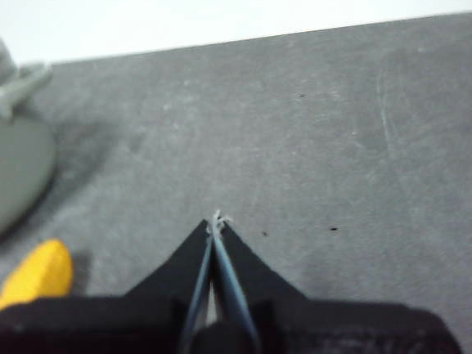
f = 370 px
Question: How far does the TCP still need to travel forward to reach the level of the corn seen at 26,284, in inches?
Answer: Close to 3.1 in.

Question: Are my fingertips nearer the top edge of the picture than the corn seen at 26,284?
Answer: Yes.

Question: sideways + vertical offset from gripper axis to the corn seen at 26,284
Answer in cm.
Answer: Move the gripper 12.2 cm left and 9.1 cm down.

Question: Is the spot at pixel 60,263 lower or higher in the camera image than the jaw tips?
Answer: The spot at pixel 60,263 is lower in the camera image.

